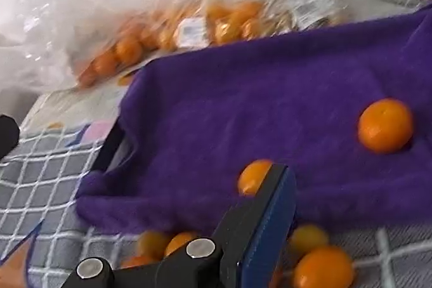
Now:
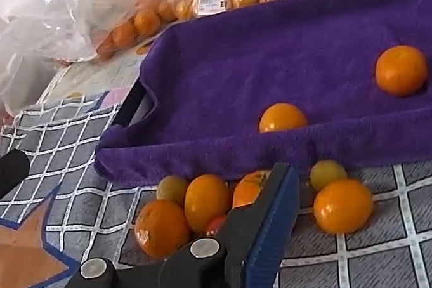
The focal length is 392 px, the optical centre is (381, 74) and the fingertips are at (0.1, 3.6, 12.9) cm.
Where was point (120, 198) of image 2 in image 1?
[101, 245]
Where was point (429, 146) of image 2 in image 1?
[413, 212]
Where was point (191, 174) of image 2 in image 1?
[171, 230]
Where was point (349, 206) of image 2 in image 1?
[329, 277]
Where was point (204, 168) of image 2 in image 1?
[184, 225]
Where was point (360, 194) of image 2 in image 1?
[340, 264]
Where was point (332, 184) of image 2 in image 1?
[312, 253]
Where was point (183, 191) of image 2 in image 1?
[163, 248]
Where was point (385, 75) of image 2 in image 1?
[368, 132]
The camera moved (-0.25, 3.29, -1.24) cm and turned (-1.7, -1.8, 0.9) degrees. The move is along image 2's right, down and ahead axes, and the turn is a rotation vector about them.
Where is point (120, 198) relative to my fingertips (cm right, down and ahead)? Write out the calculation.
In image 1: (101, 245)
Lens distortion: too large to triangulate
Depth by eye ≈ 25.9 cm
Right of the camera ≈ -21.5 cm
Down from the camera ≈ 10.2 cm
From the fingertips = (right, down, depth) − fingertips = (-21.5, 10.2, 25.9) − (0.1, 3.6, 12.9) = (-21.6, 6.6, 13.0) cm
Between the fingers? no
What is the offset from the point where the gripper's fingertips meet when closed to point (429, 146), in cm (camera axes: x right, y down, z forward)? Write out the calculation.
In image 1: (413, 212)
Lens distortion: too large to triangulate
Depth by eye ≈ 24.7 cm
Right of the camera = (x − centre x) × depth ÷ focal length = (429 − 381) × 24.7 ÷ 392 = 3.0 cm
Down from the camera = (y − centre y) × depth ÷ focal length = (146 − 74) × 24.7 ÷ 392 = 4.5 cm
From the fingertips = (right, down, depth) − fingertips = (3.0, 4.5, 24.7) − (0.1, 3.6, 12.9) = (2.9, 0.9, 11.8) cm
Between the fingers? no
